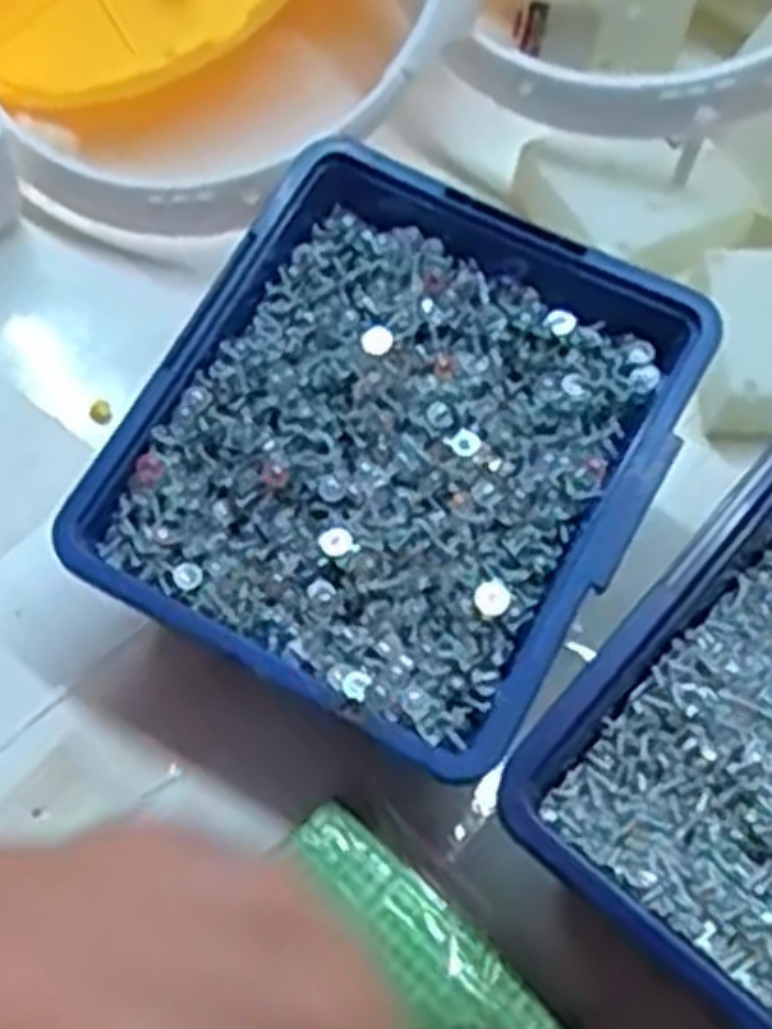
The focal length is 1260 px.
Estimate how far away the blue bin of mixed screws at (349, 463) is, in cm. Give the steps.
Edge pixels: (519, 217), (264, 674)
Physical span ≈ 13.5 cm
Apparent span = √((519 - 264)² + (674 - 217)²) = 523 px
Distance from the camera = focal length × physical span / apparent span = 1260 × 13.5 / 523 = 32.5 cm
